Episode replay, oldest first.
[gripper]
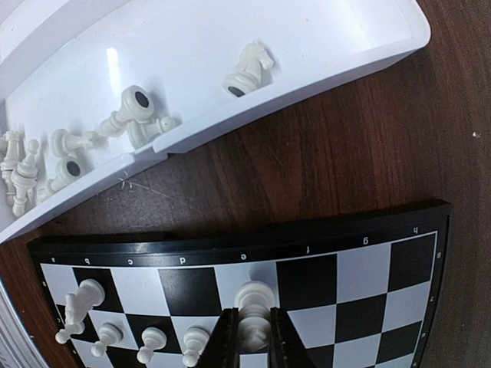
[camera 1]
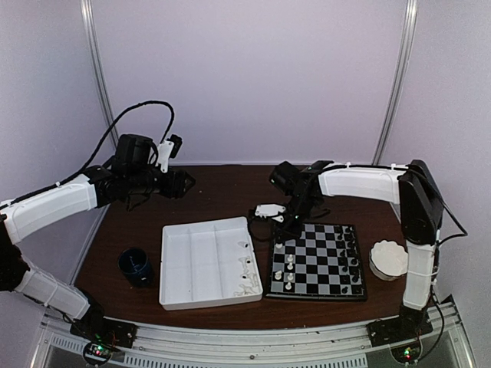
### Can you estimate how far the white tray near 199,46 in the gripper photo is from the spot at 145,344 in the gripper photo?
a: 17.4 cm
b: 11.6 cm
a: 17.4 cm

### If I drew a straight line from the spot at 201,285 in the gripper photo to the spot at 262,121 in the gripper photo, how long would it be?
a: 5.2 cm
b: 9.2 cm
b: 9.2 cm

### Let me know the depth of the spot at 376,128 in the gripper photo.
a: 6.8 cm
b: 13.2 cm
b: 13.2 cm

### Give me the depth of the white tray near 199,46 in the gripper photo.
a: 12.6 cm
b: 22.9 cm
a: 12.6 cm

